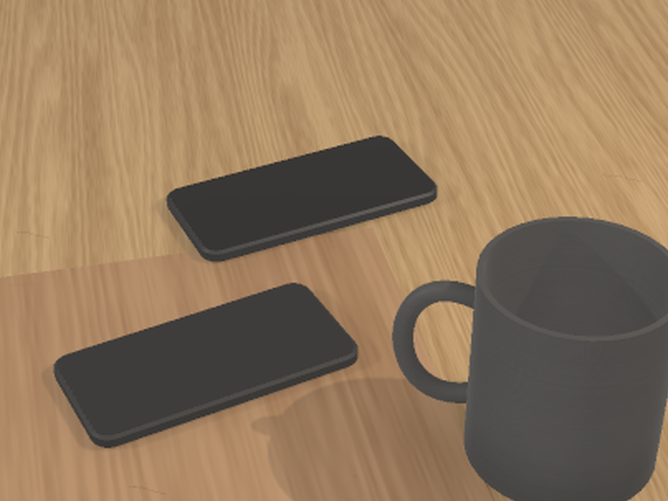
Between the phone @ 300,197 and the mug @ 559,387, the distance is 28 centimetres.
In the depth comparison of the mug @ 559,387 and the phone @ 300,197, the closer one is the mug.
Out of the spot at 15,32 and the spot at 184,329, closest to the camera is the spot at 184,329.
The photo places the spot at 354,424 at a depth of 74 centimetres.
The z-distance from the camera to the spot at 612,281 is 71 centimetres.
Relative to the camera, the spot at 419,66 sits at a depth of 102 centimetres.
